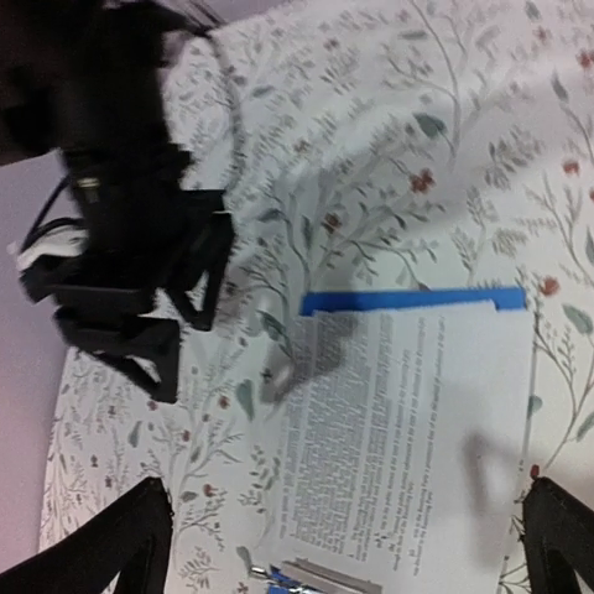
Q: After giving the photo a quarter turn to the right, is the gripper above or below the files located at (422, 433)?
A: below
B: above
A: B
Q: Suppose the image is mirrored across its horizontal midline. Is the folder located at (412, 301) then left or right of centre?
A: right
B: left
A: A
Q: Compared with the left side of the image, does the right side show more or less of the files located at (422, 433)?
A: more
B: less
A: A
